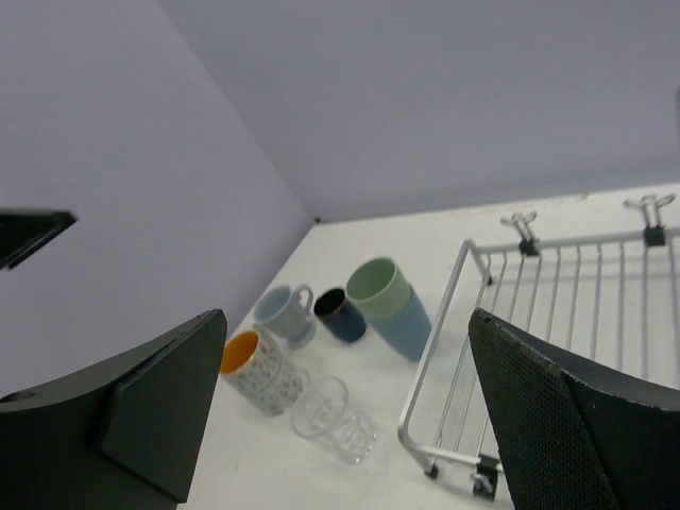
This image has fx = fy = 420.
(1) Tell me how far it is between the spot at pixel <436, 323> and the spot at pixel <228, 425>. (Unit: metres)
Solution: ~0.432 metres
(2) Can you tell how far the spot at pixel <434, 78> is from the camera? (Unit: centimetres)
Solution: ~69.3 centimetres
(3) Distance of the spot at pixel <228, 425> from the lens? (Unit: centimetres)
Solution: ~71.8 centimetres
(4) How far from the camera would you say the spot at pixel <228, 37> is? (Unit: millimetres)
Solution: ~840 millimetres
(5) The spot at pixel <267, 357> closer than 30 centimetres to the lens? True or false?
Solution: false
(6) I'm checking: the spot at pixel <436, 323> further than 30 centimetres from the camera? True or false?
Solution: true
